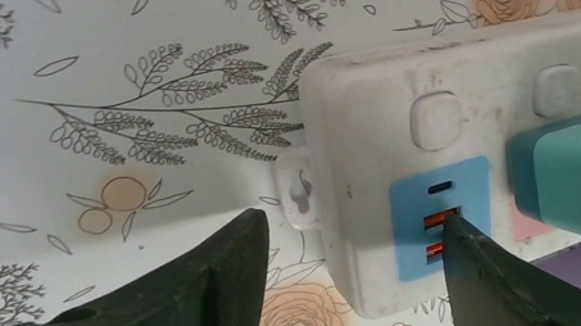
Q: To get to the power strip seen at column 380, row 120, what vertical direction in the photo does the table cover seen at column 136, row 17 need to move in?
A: down
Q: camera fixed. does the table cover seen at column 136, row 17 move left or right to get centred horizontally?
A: right
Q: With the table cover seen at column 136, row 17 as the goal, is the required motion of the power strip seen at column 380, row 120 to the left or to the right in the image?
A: left
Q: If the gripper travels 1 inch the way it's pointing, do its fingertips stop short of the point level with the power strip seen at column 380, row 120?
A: no
